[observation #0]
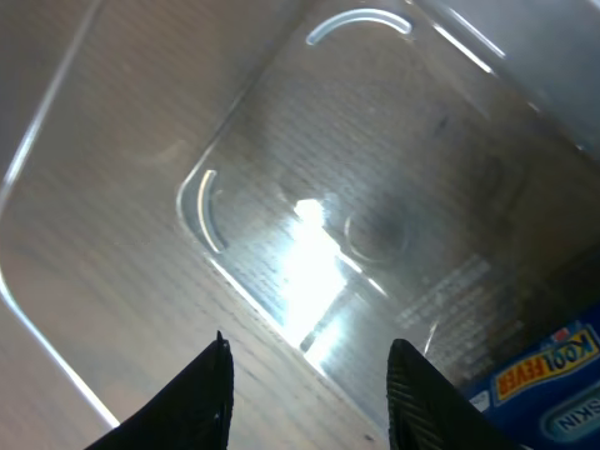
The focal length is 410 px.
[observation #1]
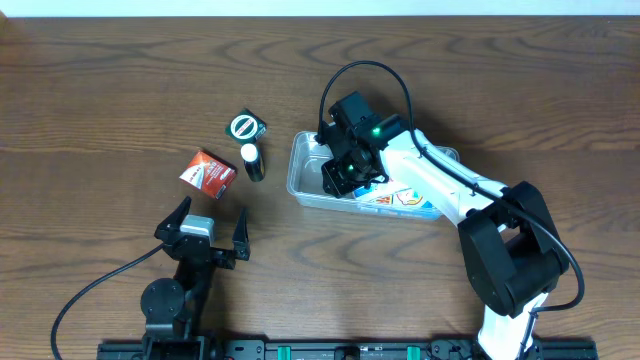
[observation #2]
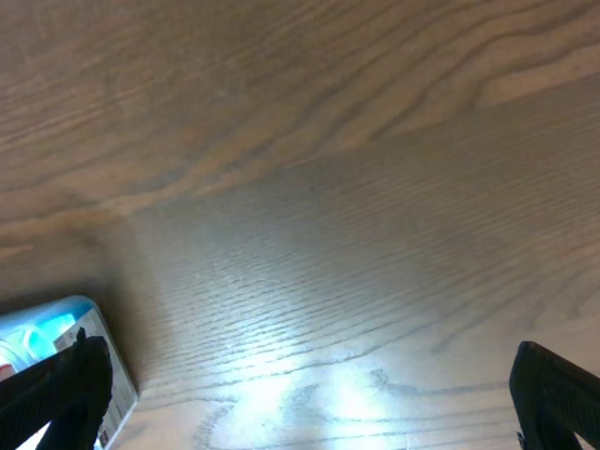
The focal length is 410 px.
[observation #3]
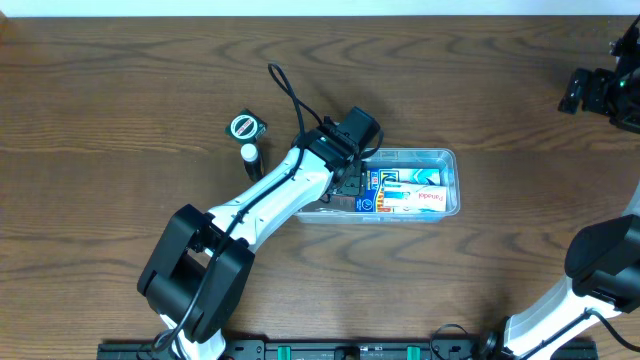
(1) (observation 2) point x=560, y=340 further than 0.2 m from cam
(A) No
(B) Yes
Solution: B
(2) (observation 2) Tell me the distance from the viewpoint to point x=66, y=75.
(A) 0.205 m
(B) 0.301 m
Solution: B
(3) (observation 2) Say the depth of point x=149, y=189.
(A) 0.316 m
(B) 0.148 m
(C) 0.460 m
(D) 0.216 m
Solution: A
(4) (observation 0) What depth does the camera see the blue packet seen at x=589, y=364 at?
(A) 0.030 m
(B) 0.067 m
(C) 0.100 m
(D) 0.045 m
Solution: C
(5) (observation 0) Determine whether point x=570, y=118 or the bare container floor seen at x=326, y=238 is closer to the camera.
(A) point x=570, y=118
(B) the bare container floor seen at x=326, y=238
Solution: A
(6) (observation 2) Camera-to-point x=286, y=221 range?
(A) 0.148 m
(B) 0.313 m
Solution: B
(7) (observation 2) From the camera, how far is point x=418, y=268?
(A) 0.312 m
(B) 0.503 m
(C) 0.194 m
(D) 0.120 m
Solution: A
